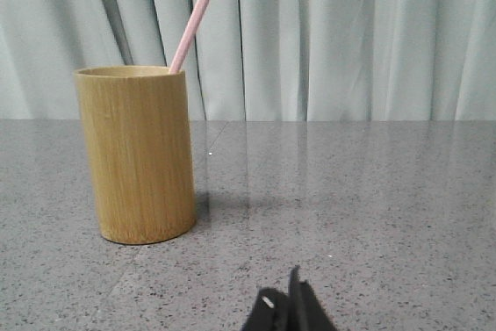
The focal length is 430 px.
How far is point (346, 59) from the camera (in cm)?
71.5
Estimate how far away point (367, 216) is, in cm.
39.2
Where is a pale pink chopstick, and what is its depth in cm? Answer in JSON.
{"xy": [176, 61], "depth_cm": 32.4}
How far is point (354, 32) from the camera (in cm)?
69.8
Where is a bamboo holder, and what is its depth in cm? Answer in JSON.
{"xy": [133, 105], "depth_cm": 30.5}
